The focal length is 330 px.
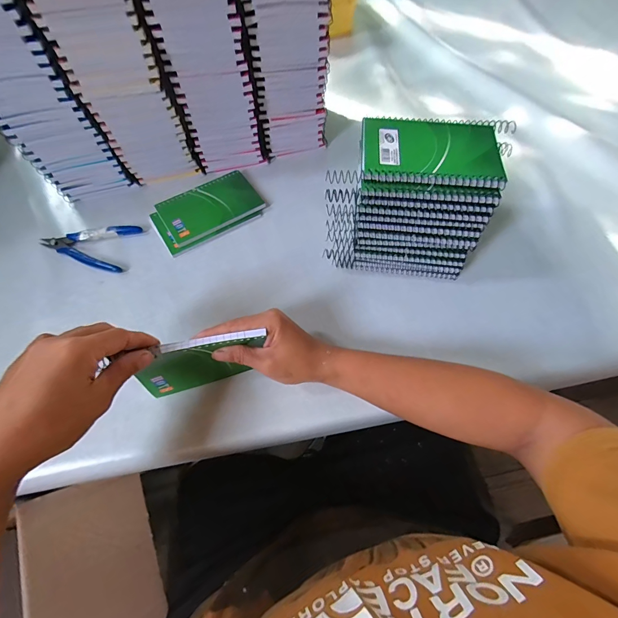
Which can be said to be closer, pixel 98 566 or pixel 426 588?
pixel 426 588

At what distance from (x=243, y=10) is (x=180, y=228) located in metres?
0.246

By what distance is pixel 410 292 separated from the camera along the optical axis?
414 mm

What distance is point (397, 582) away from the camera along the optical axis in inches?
9.38

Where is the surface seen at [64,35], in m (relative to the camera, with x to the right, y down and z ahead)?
(-0.234, -0.261, 0.317)

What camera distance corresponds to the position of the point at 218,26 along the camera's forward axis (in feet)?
1.131

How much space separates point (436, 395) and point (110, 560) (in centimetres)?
47.0

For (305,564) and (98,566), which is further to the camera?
(98,566)

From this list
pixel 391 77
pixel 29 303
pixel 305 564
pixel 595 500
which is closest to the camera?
pixel 595 500

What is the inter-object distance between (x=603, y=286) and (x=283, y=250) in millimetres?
404

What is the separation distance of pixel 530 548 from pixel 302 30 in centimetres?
54.7

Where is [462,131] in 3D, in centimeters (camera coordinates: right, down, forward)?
(15.2, -17.5, 32.7)

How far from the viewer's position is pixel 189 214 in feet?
1.462

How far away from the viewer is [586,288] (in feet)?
1.342

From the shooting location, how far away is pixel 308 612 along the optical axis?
0.230 metres

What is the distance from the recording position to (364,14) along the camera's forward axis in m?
0.682

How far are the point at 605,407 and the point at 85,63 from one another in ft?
4.556

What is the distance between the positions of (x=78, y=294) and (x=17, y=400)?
0.239m

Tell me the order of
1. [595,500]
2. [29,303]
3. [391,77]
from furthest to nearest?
[391,77], [29,303], [595,500]

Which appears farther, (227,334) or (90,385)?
(227,334)

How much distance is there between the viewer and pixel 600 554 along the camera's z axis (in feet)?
0.653

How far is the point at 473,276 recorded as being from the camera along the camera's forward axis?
0.424 meters

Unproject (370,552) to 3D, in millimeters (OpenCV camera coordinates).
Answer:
(54, 212, 285)
